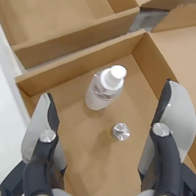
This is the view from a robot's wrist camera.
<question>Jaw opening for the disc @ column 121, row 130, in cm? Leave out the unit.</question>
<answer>2.7</answer>
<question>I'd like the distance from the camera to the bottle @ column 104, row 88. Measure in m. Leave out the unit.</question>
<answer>0.185</answer>
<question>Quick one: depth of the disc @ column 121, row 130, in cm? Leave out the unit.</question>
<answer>24.0</answer>
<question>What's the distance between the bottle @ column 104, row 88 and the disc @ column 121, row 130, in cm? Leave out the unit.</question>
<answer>8.4</answer>
